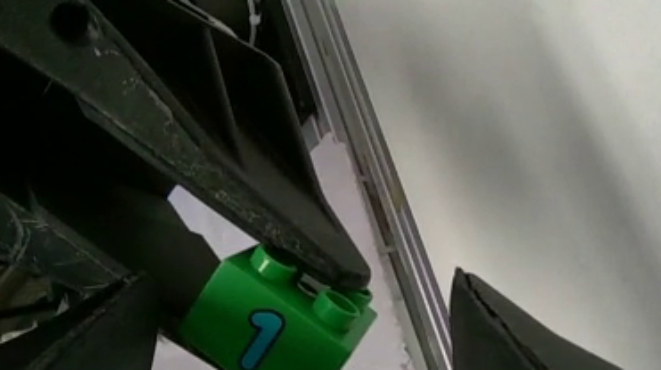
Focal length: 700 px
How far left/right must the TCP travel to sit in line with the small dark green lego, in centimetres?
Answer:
0.4 cm to the left, more or less.
